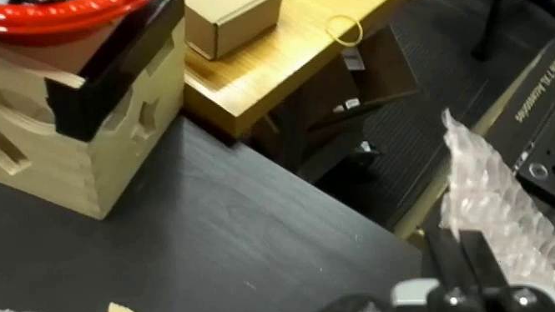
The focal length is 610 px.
Measured from the camera, the farther of the point at (343,251) and the point at (332,158) is the point at (332,158).
Seen from the camera, the point at (81,193) lies at a depth of 46.3 cm.
The range from the camera to the point at (66,18) is 35.7 cm.
The actual distance between the point at (171,169) and the point at (491,64) is close to 151.3 cm.
The distance between the lens and the point at (491,64) is 181.3 cm.
Along the camera's viewing axis, the point at (171,169) is 51.9 cm out.
The camera sees the point at (464,93) at a depth of 172.2 cm.
